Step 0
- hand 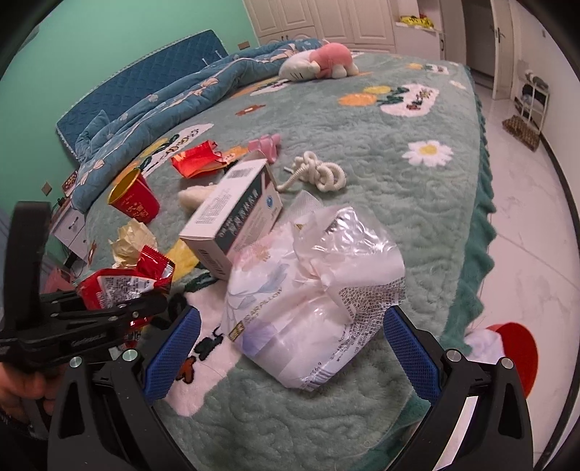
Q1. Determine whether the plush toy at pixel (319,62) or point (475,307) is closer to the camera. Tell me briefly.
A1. Point (475,307) is nearer the lens.

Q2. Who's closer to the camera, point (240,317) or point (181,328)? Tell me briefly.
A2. Point (181,328) is closer to the camera.

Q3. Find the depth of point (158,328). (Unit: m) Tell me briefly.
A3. I'd say 0.206 meters.

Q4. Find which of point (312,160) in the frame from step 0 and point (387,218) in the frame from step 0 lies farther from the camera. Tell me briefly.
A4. Farther: point (312,160) in the frame from step 0

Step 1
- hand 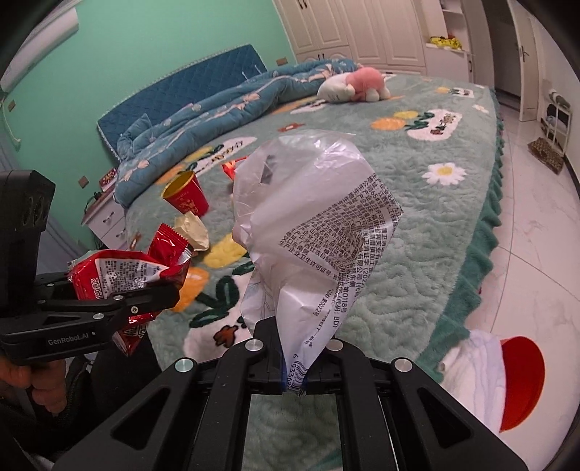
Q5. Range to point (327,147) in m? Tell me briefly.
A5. The camera is 0.077 meters from point (327,147).

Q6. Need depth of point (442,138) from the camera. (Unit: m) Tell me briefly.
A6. 0.347 meters.

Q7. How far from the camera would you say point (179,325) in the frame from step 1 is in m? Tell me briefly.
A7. Looks like 0.270 meters.

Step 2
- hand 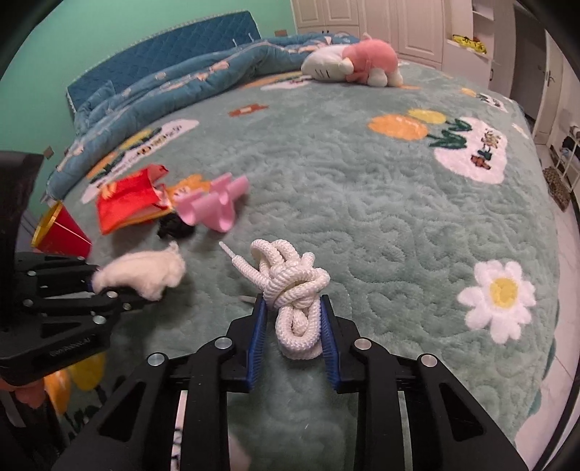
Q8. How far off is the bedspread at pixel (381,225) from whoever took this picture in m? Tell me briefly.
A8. Approximately 0.159 meters.

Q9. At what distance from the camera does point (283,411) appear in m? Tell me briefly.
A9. 0.098 meters.

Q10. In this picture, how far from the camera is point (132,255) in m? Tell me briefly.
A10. Around 0.136 meters.

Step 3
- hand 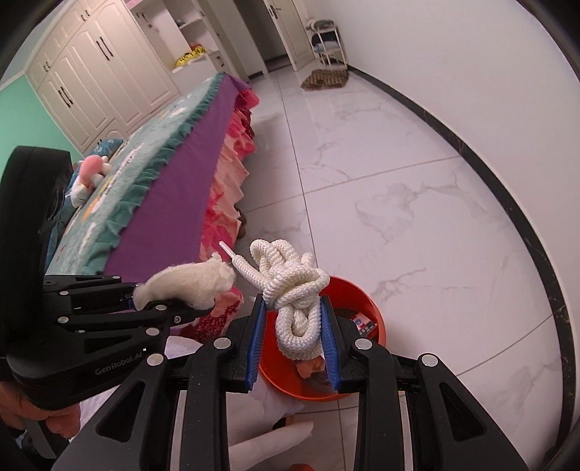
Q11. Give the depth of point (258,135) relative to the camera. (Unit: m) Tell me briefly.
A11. Approximately 1.380 meters.

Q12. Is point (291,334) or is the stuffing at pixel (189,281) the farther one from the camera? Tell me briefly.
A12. The stuffing at pixel (189,281) is the farther one.

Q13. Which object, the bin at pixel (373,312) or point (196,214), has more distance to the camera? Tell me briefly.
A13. Point (196,214), it's more distant.

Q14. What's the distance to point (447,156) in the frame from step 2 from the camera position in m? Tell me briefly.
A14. Looks like 0.202 meters.

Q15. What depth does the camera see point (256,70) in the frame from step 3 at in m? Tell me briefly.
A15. Point (256,70) in the frame from step 3 sits about 2.666 meters away.

